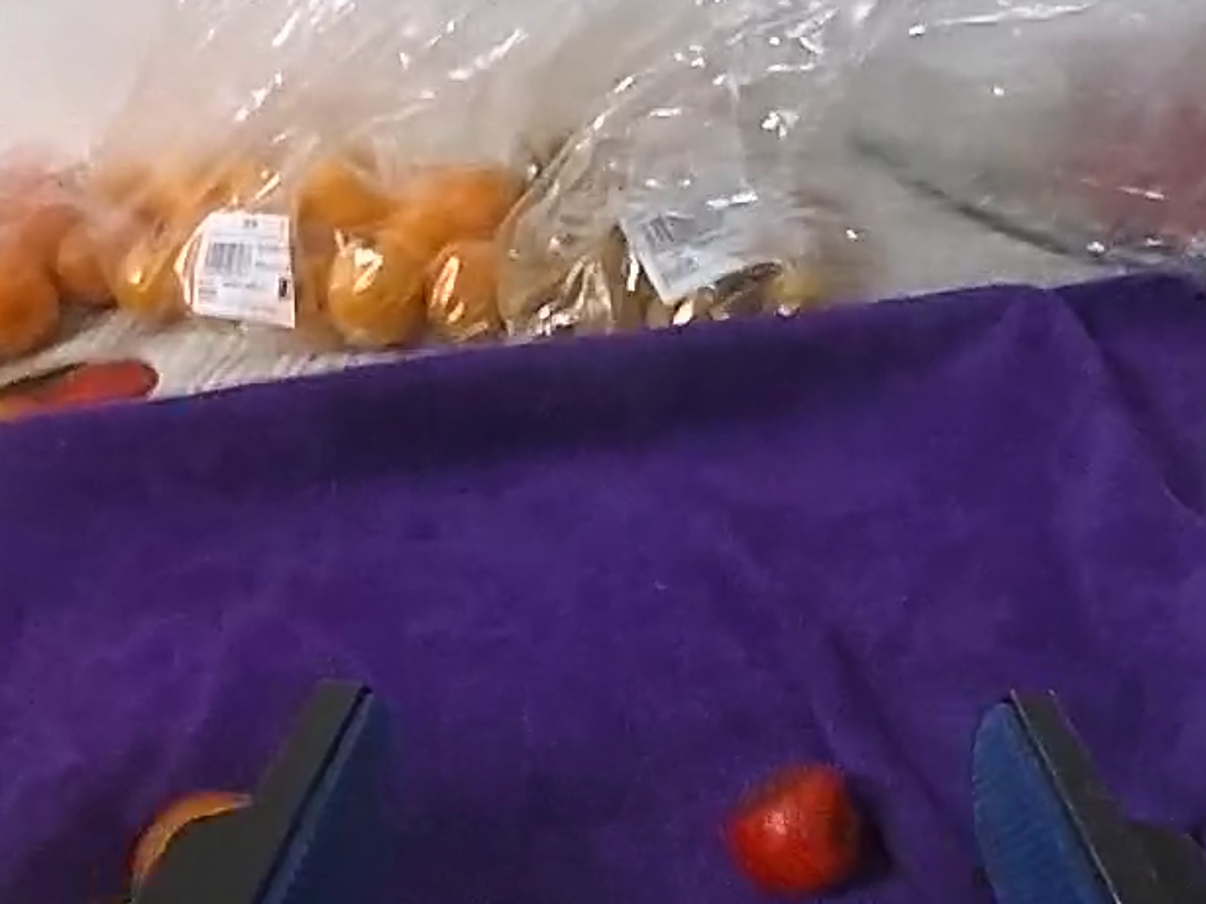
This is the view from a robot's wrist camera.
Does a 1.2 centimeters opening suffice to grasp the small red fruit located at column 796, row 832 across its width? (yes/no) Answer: no
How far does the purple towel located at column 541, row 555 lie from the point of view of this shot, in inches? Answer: about 11.7 inches
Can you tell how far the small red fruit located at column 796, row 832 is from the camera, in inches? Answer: about 8.0 inches
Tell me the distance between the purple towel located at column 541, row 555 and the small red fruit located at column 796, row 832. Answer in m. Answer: about 0.115 meters
